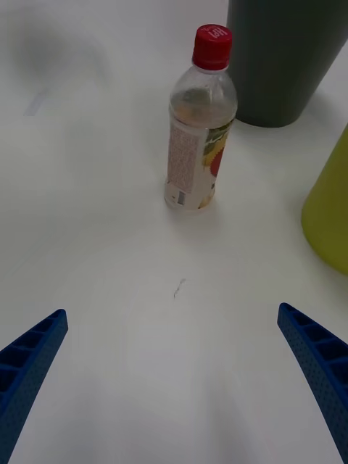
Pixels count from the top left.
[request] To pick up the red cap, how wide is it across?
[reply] ~2.9 cm
